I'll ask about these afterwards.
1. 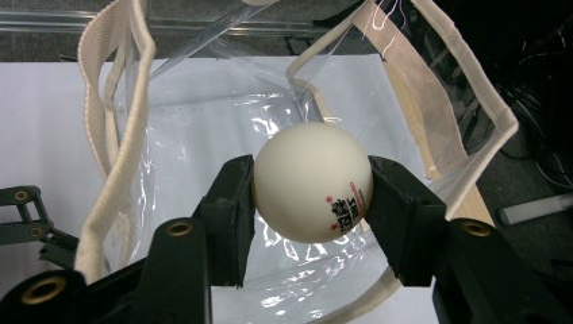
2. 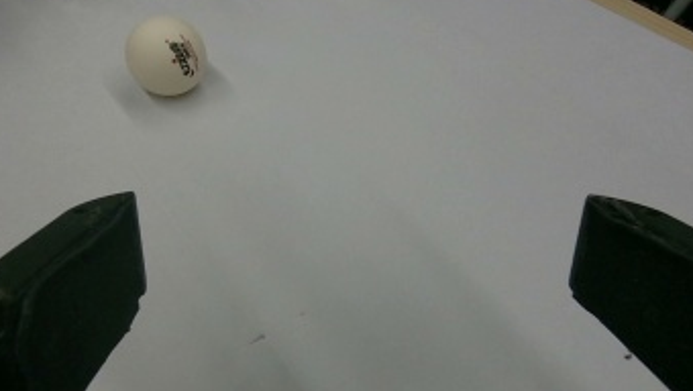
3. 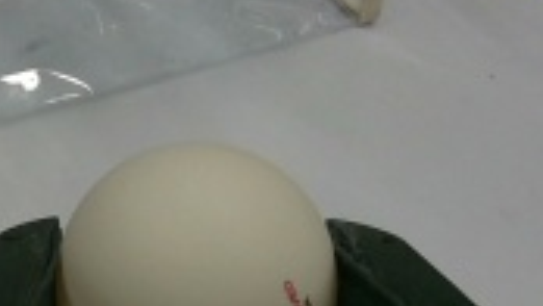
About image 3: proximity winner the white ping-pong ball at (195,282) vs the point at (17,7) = white ping-pong ball at (195,282)
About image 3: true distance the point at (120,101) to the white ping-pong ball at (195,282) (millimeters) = 210
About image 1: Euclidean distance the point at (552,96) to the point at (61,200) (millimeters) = 1974
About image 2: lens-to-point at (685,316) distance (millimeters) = 72
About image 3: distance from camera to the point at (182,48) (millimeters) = 302
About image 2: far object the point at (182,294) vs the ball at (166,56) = ball at (166,56)
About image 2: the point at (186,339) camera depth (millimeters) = 157
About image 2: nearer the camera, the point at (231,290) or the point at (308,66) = point at (231,290)
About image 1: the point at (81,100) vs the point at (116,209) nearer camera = point at (116,209)
